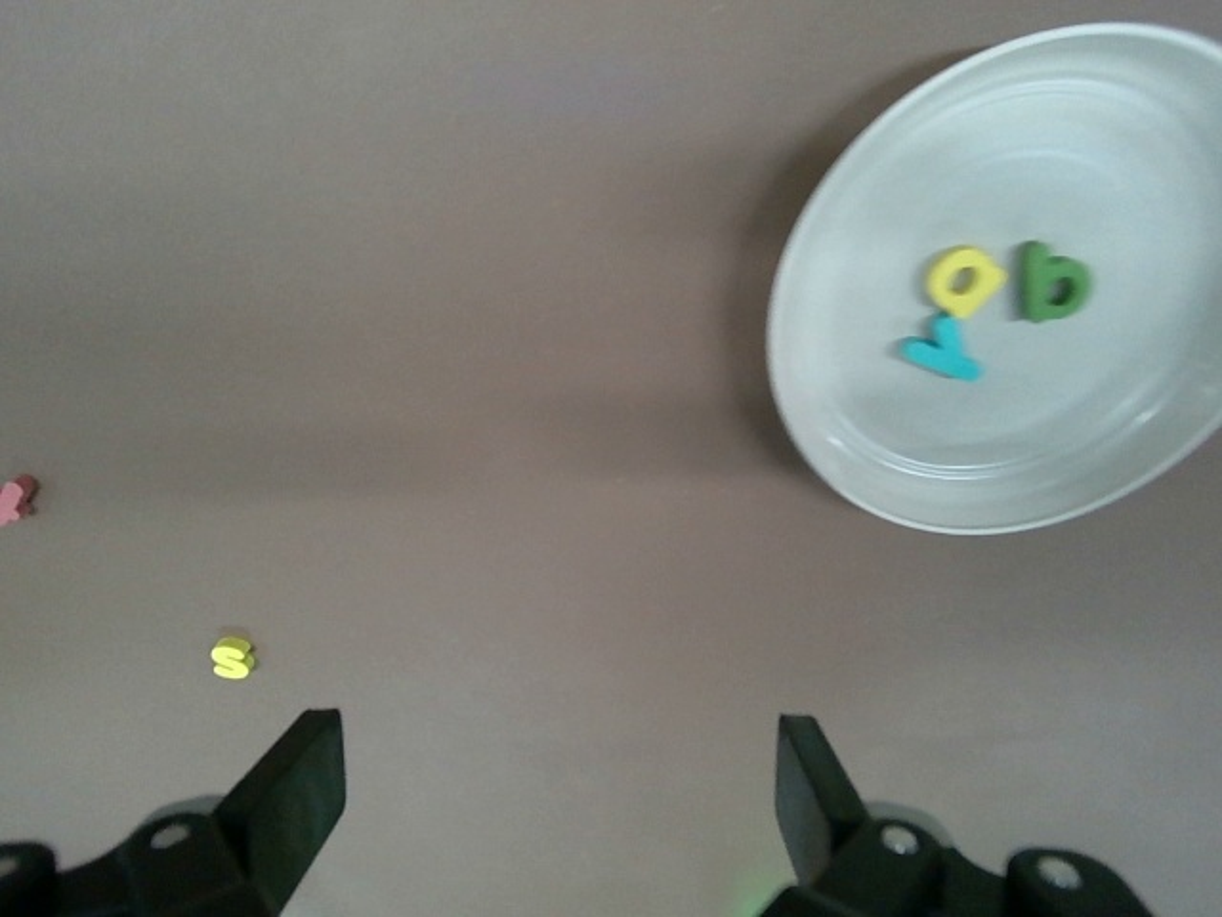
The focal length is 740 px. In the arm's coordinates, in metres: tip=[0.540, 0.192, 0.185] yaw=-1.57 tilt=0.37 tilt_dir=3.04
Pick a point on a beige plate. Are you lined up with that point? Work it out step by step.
Beige plate: at (1129, 402)
Going straight down, the gripper lands at: (603, 398)
Error right in the image ~ 0.227 m
Error up in the image ~ 0.004 m
Image right, in the arm's axes = (cos(yaw), sin(yaw)) = (cos(-1.57), sin(-1.57)) = (0.001, -1.000)
Image up, in the arm's axes = (-sin(yaw), cos(yaw)) = (1.000, 0.001)
Move = error right * image right + error up * image up = 0.227 * (0.001, -1.000) + 0.004 * (1.000, 0.001) = (0.004, -0.227) m
New position = tip + move = (0.540, 0.192) + (0.004, -0.227) = (0.544, -0.035) m
Length of the move = sqrt(0.004**2 + (-0.227)**2) = 0.227 m
Lined up (within 0.02 m)? 0.227 >= 0.02, so no
